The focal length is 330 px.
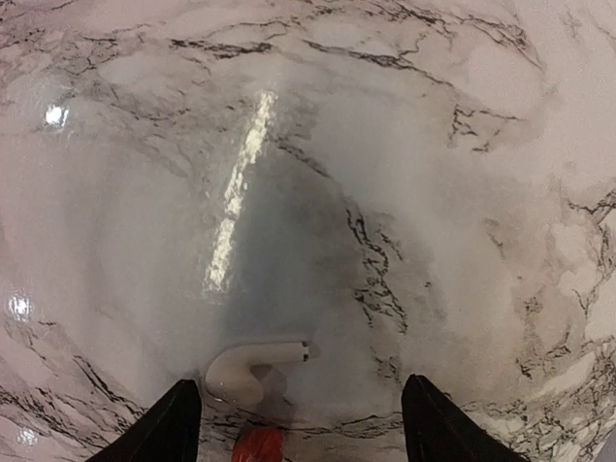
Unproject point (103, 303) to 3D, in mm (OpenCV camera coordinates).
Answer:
(-64, 23, 90)

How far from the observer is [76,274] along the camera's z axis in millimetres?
88

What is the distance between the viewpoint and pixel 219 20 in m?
0.084

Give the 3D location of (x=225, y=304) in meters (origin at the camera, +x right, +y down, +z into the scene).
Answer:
(-0.024, 0.021, 0.093)

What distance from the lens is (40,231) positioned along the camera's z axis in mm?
85

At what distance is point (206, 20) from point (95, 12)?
41mm

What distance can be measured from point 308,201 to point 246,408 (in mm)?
69

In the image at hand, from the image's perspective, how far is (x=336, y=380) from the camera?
100mm

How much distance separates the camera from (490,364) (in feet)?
0.348

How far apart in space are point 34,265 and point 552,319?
0.635ft

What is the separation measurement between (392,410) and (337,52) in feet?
0.386

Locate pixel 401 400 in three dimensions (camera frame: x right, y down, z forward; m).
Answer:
(0.032, 0.057, 0.101)

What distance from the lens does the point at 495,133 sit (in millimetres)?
96

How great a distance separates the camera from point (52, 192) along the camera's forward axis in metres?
0.084

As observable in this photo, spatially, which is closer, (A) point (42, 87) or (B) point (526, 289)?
(A) point (42, 87)

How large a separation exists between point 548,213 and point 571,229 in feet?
0.055

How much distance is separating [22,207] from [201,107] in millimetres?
70

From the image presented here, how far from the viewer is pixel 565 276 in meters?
0.106

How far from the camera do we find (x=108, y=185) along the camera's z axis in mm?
86
